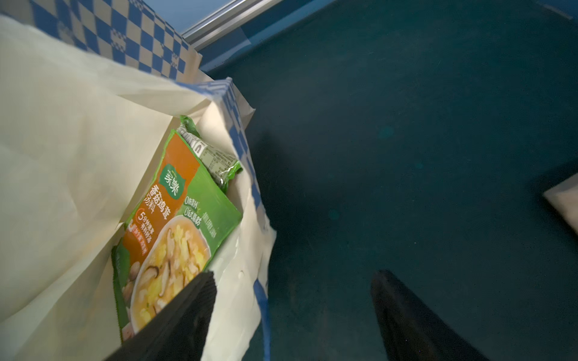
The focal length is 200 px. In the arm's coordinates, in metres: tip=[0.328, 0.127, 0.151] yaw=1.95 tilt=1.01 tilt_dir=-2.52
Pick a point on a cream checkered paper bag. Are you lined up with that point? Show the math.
Cream checkered paper bag: at (73, 188)
Where the gripper would land, going straight down: (336, 291)
Offset right in the picture ~ -0.205 m
Offset up in the picture ~ 0.073 m
Picture right, in the arm's axes = (cos(yaw), sin(yaw)) = (cos(1.95), sin(1.95)) = (-0.370, 0.929)
Picture up, in the arm's axes = (-sin(yaw), cos(yaw)) = (-0.929, -0.370)
Move = offset right * picture right + offset up * picture up = -0.205 * (-0.370, 0.929) + 0.073 * (-0.929, -0.370) = (0.008, -0.217) m
New position = tip + move = (0.328, 0.127) + (0.008, -0.217) = (0.336, -0.090) m
Length of the move = sqrt(0.008**2 + (-0.217)**2) = 0.217 m
Lined up (within 0.02 m)? 0.217 >= 0.02, so no
